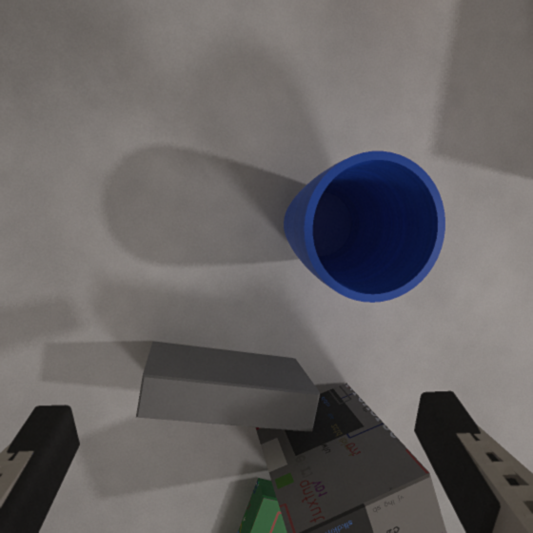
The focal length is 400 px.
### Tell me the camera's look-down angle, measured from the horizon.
about 77°

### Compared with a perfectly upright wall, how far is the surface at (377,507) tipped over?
about 90°

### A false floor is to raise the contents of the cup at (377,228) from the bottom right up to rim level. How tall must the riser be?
about 6.1 cm

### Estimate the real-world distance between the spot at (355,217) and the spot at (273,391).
about 9.0 cm

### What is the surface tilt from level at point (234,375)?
about 90°

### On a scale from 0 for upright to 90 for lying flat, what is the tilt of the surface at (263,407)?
about 90°

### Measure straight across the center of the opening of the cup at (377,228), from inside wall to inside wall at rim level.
about 4.5 cm

